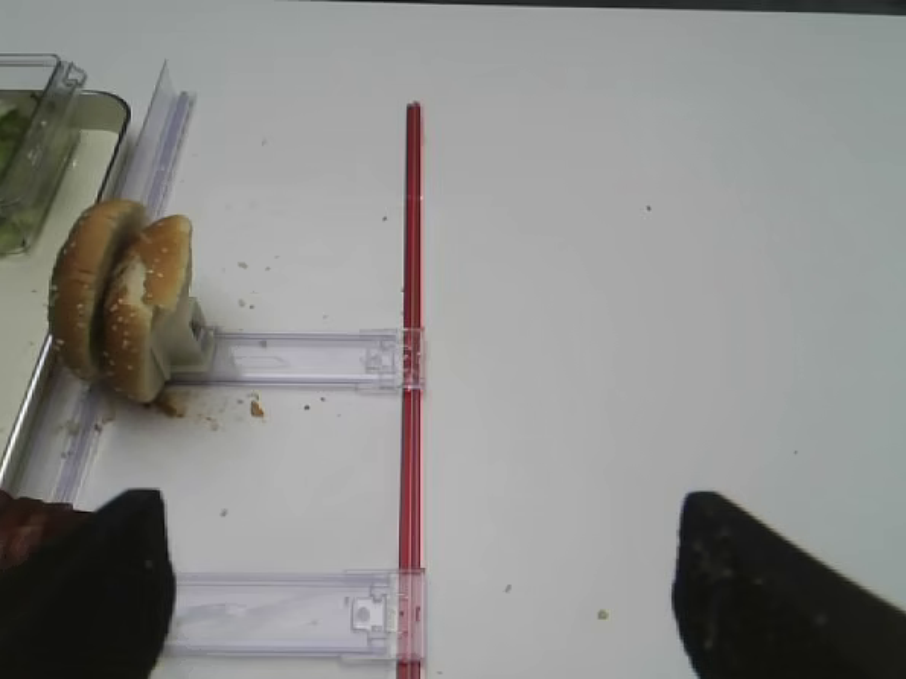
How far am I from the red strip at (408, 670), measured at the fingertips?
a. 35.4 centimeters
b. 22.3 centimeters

b

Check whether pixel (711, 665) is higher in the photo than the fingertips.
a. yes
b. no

b

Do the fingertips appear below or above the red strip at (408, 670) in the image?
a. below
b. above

b

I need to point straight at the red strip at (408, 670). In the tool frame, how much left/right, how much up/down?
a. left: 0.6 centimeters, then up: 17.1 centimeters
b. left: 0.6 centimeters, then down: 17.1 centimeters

b

